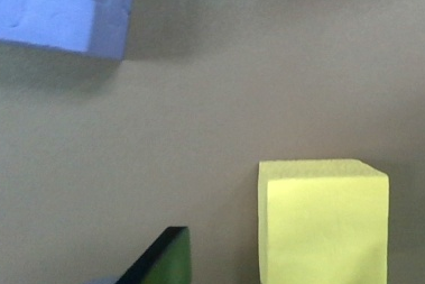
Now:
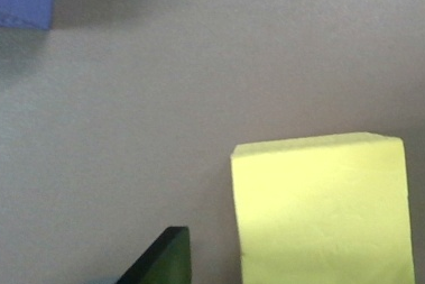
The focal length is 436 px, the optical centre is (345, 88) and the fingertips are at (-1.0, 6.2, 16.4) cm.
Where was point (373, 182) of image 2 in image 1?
[365, 205]
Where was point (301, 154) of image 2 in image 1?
[315, 182]
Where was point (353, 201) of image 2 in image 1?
[349, 217]
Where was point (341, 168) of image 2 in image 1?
[342, 194]
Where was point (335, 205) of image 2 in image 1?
[336, 219]
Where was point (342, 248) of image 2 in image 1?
[338, 250]
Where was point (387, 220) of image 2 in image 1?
[372, 233]
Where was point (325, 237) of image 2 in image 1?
[327, 241]
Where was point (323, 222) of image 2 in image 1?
[326, 231]
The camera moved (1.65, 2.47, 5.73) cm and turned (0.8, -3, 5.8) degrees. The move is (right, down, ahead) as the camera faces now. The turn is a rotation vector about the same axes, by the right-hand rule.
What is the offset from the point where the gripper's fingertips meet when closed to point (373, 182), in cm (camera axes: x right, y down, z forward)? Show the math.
Same point in image 1: (365, 205)
Lens distortion: small
With the camera's turn undone = (365, 205) rotated by (-0.8, 3, -5.8) degrees = (400, 208)
Disparity in x = 400 - 373 = 27 px
Pixels from centre = 400 - 345 = 55 px
Depth = (focal length * move right - pixels from centre * move ahead) / disparity = (436 * 1.65 - 55 * 5.73) / 27 = (719.4 - 315.15) / 27 = 404.25 / 27 = 15.0 cm
Right of the camera = (x - centre x) * depth / focal length = (373 - 345) * 15.0 / 436 = 1.0 cm
Down from the camera = (y - centre y) * depth / focal length = (182 - 88) * 15.0 / 436 = 3.2 cm
Offset = (right, down, depth) - fingertips = (1.0, 3.2, 15.0) - (-1.0, 6.2, 16.4) = (2.0, -3.0, -1.4) cm
Between the fingers? no
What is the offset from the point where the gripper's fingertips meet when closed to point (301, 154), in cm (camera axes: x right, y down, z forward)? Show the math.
Same point in image 1: (315, 182)
Lens distortion: small
With the camera's turn undone = (315, 182) rotated by (-0.8, 3, -5.8) degrees = (348, 190)
Disparity in x = 348 - 301 = 47 px
Pixels from centre = 348 - 345 = 3 px
Depth = (focal length * move right - pixels from centre * move ahead) / disparity = (436 * 1.65 - 3 * 5.73) / 47 = (719.4 - 17.19) / 47 = 702.21 / 47 = 14.9 cm
Right of the camera = (x - centre x) * depth / focal length = (301 - 345) * 14.9 / 436 = -1.5 cm
Down from the camera = (y - centre y) * depth / focal length = (154 - 88) * 14.9 / 436 = 2.3 cm
Offset = (right, down, depth) - fingertips = (-1.5, 2.3, 14.9) - (-1.0, 6.2, 16.4) = (-0.5, -3.9, -1.5) cm
Between the fingers? no
